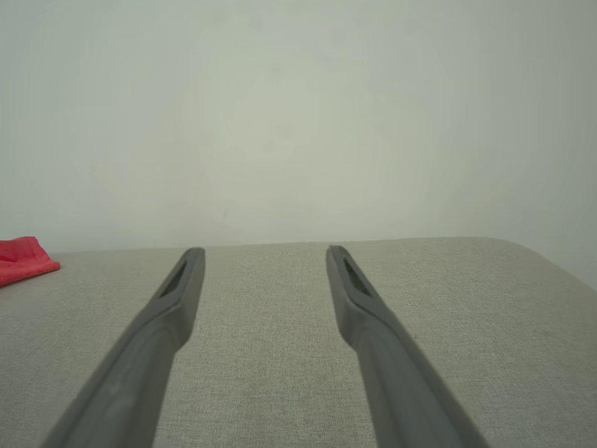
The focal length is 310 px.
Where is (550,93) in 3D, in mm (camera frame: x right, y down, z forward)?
(455, -236, 584)

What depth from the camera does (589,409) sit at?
21.1 centimetres

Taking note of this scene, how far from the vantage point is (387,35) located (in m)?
0.562

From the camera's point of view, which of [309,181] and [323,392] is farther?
[309,181]

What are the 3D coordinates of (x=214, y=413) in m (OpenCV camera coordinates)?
(-0.062, 0.141, 0.211)

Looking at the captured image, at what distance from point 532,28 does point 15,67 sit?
0.962 meters

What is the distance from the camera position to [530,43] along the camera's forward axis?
56.2 cm

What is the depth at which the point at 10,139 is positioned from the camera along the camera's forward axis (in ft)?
2.004

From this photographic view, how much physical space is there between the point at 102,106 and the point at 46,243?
0.365 meters

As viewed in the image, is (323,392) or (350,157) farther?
(350,157)

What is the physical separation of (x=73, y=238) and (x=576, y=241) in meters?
1.121

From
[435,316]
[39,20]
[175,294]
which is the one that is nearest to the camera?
[175,294]

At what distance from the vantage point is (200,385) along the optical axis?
232 mm

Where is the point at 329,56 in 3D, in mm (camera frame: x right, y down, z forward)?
(54, -299, 573)

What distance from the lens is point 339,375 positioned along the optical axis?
24.1 centimetres

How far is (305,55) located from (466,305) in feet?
1.602

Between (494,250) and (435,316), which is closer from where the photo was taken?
(435,316)

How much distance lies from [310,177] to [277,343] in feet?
1.374

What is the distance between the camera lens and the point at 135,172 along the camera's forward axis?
2.072ft

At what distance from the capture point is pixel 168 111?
23.53 inches

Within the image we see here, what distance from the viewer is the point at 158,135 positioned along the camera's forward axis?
0.611 meters

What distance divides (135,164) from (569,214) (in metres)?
0.907

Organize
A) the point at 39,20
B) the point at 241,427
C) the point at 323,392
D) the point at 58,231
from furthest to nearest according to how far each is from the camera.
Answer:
the point at 58,231 > the point at 39,20 > the point at 323,392 > the point at 241,427
